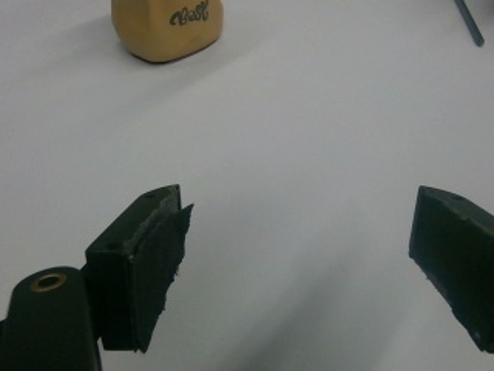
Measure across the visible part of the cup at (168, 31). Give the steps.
Physical size ≈ 7.8 cm
Edges: (116, 31), (221, 31)
Size in the image = 221 − 116 = 105 px
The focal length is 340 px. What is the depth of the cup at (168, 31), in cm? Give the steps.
Depth = focal length × physical size / size in the image = 340 × 7.8 / 105 = 25.3 cm
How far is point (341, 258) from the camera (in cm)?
16.4
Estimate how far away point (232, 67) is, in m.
0.257
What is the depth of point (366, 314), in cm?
14.8
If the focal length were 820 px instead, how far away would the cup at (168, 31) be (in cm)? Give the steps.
Depth = focal length × physical size / size in the image = 820 × 7.8 / 105 = 60.9 cm
